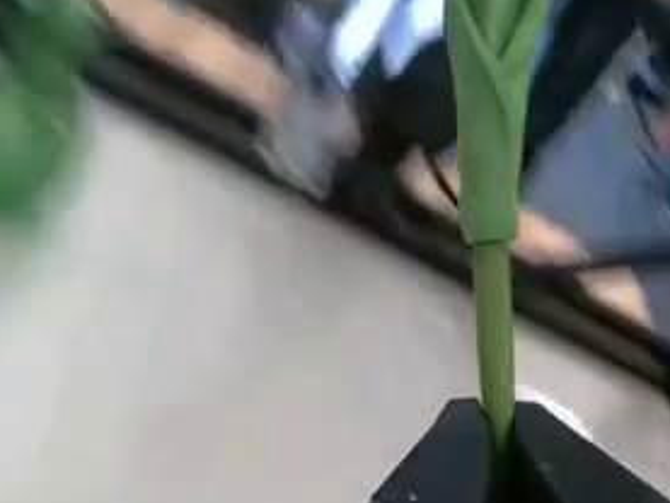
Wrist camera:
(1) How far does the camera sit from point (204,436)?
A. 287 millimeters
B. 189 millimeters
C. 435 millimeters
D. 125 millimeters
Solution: C
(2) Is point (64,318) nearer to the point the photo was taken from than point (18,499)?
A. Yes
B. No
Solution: B
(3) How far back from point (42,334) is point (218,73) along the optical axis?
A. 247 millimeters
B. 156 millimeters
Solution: A
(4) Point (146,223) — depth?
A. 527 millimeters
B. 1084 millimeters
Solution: A
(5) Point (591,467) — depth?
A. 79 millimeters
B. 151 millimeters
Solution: A
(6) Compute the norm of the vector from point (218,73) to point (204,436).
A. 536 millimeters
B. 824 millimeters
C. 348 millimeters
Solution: C
